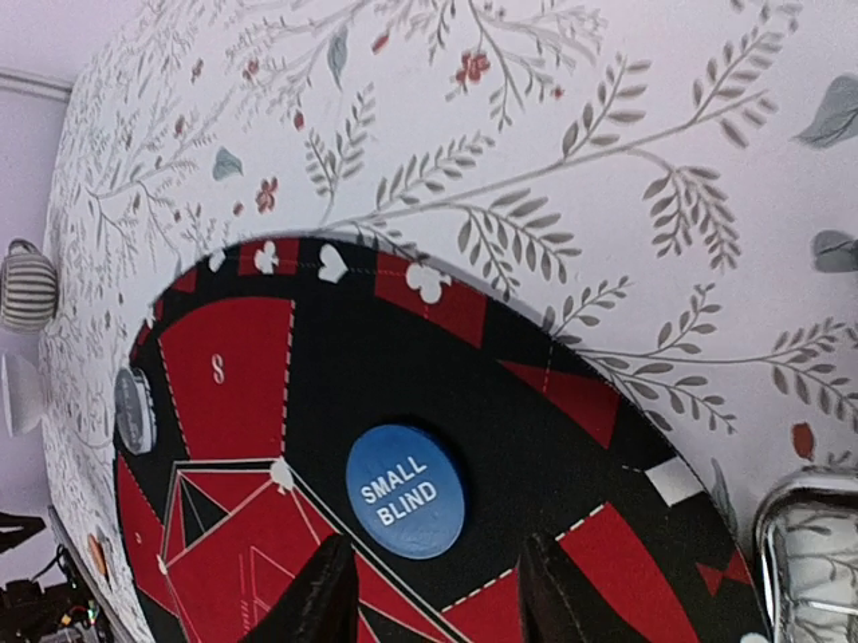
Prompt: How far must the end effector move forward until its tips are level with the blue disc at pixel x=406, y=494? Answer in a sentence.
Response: The approach-axis offset between the TCP and the blue disc at pixel x=406, y=494 is 43 millimetres.

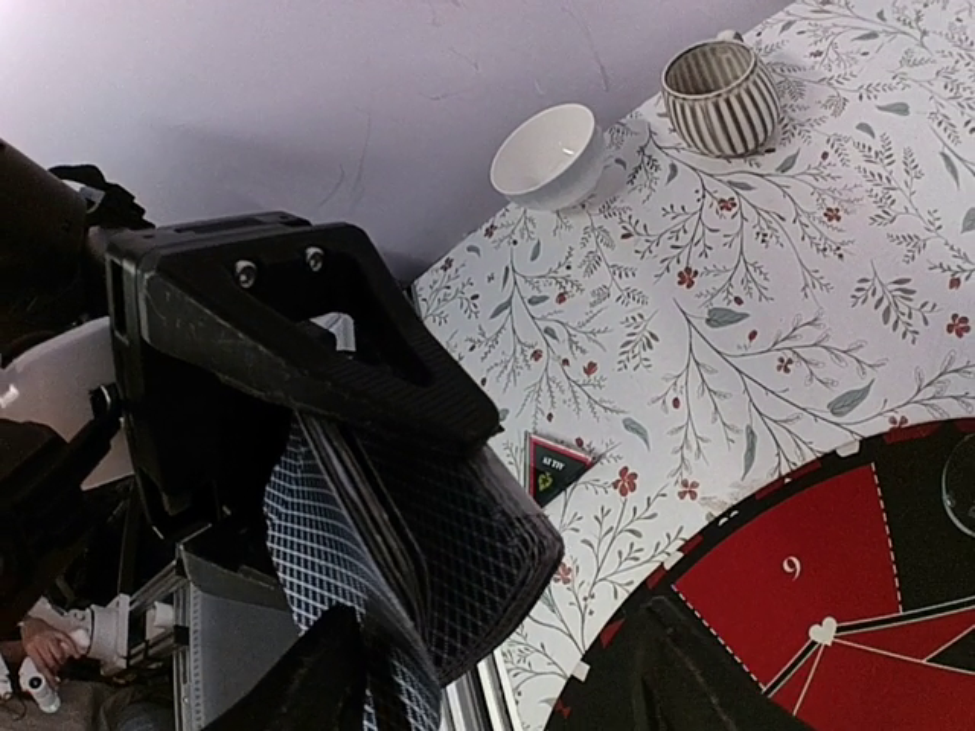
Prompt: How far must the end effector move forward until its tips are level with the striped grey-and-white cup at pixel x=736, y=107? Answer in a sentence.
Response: The approach-axis offset between the TCP and the striped grey-and-white cup at pixel x=736, y=107 is 328 millimetres.

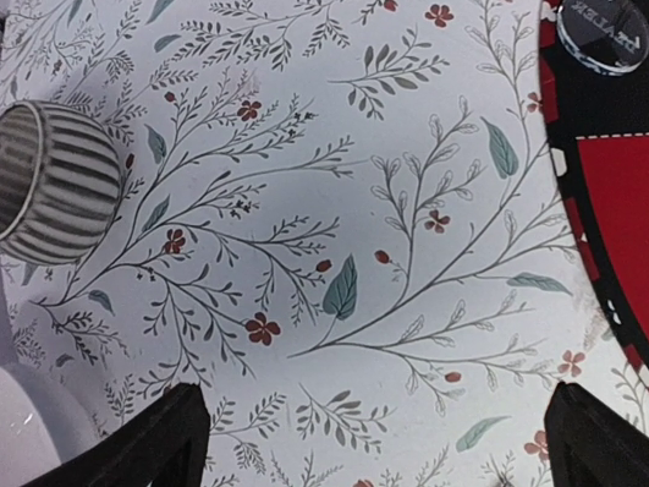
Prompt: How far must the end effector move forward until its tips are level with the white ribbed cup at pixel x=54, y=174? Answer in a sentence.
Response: The approach-axis offset between the TCP and the white ribbed cup at pixel x=54, y=174 is 99 millimetres.

